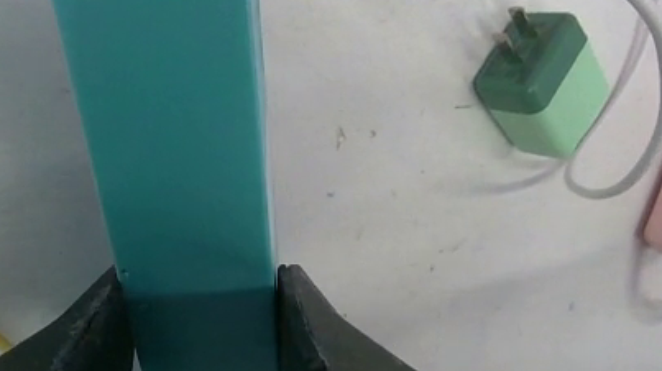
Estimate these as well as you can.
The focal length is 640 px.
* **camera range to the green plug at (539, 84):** 23.4 centimetres
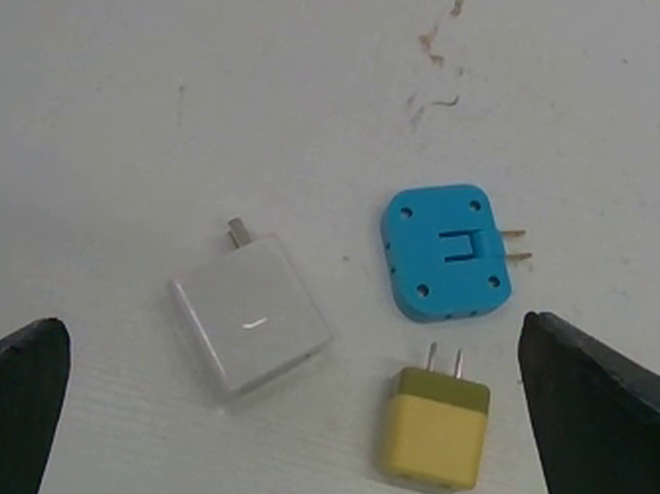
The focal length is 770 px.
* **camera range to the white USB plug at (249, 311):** 33.3 centimetres
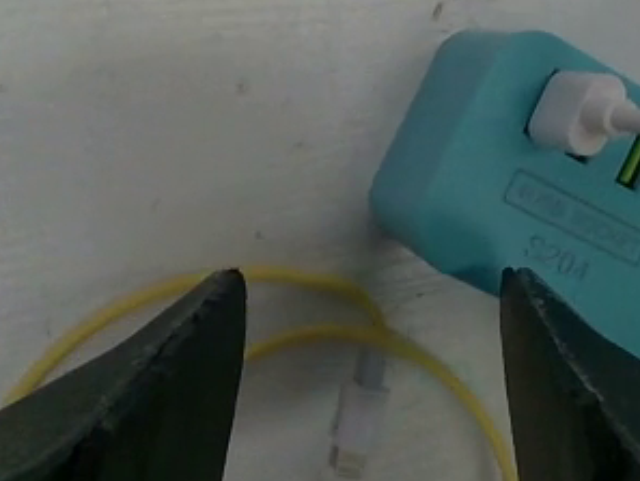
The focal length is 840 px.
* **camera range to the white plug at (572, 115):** 14.4 centimetres
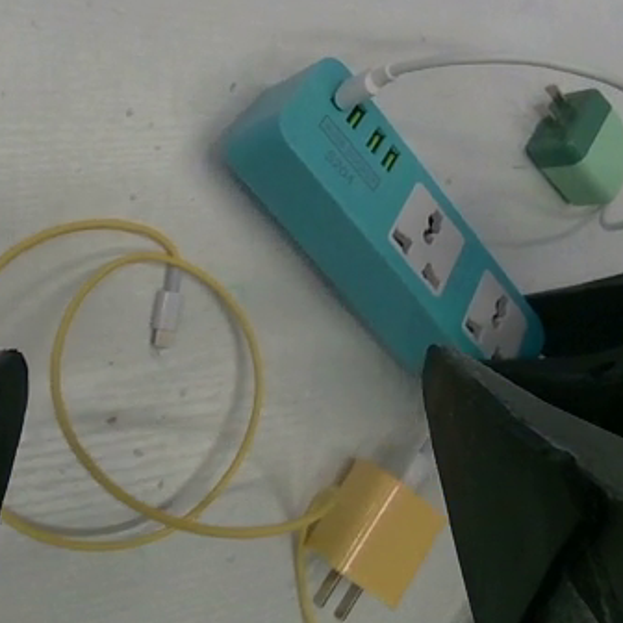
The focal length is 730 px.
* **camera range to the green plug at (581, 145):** 34.1 centimetres
